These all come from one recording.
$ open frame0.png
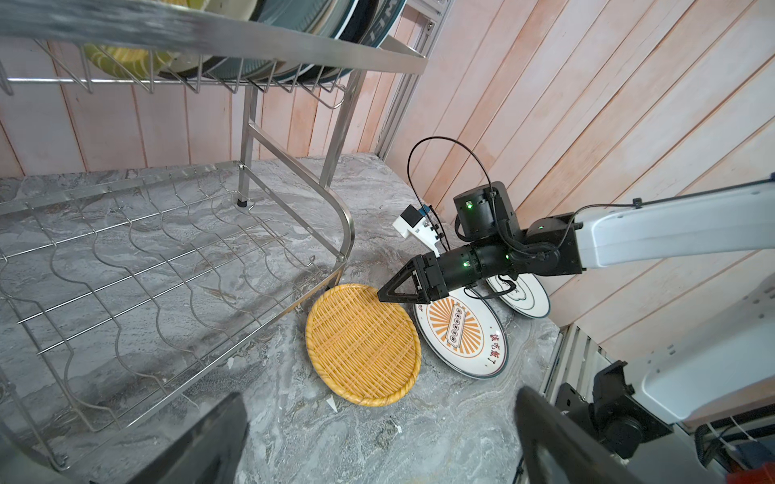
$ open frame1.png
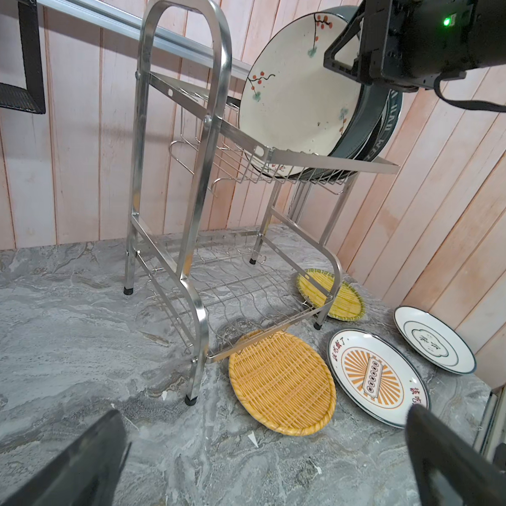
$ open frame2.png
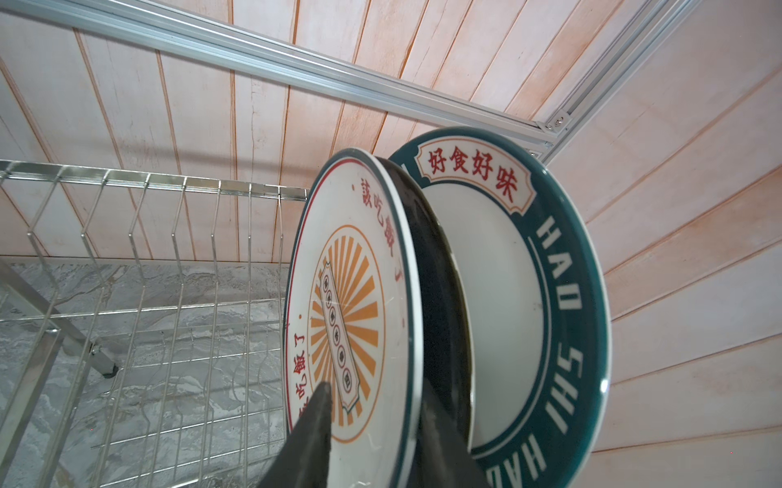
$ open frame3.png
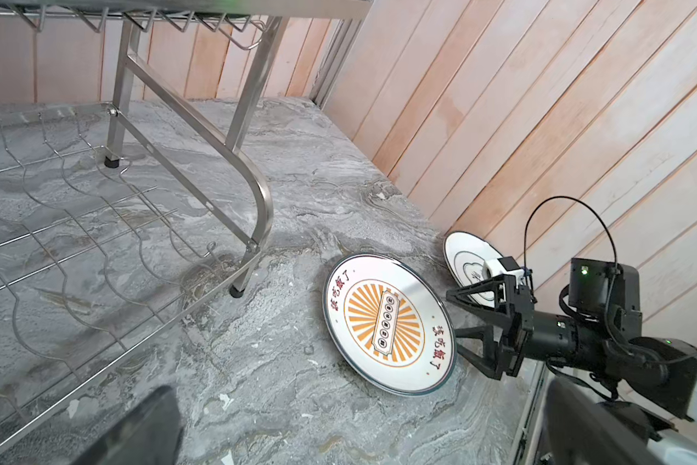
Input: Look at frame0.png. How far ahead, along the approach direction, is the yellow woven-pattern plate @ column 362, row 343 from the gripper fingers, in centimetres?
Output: 23.9
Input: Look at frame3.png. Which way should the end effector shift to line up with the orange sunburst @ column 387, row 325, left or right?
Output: right
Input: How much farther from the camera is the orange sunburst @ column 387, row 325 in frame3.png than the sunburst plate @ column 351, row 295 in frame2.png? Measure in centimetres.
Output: 35.1
